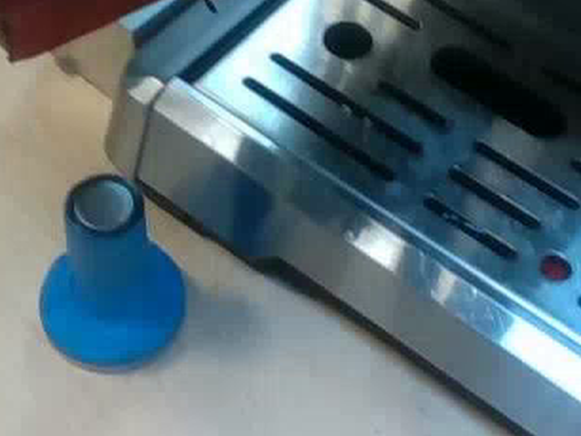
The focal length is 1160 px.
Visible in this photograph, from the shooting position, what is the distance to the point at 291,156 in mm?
395

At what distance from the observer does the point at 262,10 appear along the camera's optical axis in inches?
17.07

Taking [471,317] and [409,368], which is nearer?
[471,317]

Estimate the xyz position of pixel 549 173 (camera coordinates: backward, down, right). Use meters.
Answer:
(-0.398, -0.015, 0.090)

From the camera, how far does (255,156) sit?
396 mm

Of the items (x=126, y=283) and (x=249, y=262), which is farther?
(x=249, y=262)

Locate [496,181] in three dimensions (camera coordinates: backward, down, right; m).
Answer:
(-0.395, -0.013, 0.071)

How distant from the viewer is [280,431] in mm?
399

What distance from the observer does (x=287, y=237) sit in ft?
1.31

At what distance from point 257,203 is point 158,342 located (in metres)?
0.06

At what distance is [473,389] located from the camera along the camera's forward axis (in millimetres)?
389

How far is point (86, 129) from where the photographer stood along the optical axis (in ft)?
1.52

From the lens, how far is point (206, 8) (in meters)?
0.43

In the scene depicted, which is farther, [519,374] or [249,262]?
[249,262]

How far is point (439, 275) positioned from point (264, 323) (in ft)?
0.25

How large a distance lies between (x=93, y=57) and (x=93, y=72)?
0.01 meters

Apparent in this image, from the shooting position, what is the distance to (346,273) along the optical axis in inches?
15.43

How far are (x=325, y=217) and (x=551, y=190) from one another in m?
0.08

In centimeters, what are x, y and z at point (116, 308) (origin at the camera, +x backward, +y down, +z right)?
(-39.3, 3.0, -5.8)

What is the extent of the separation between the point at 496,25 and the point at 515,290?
0.12 meters

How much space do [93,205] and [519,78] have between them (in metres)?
0.16
